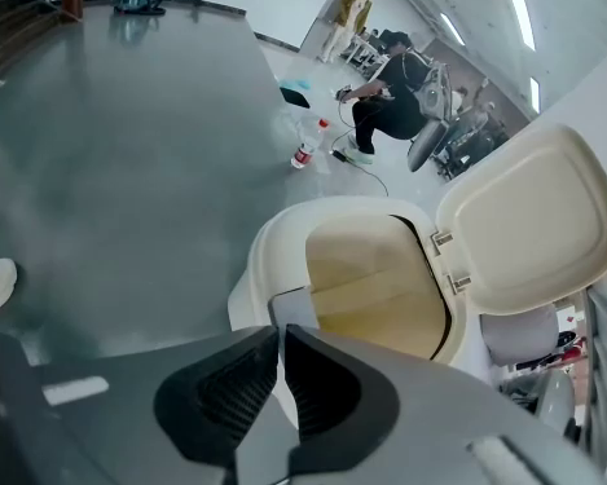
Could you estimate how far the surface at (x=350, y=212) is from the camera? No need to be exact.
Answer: 0.19 metres
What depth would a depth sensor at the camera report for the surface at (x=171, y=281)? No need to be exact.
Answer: 0.40 metres
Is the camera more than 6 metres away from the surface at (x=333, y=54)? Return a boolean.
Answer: false
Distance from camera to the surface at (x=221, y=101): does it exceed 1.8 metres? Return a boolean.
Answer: false
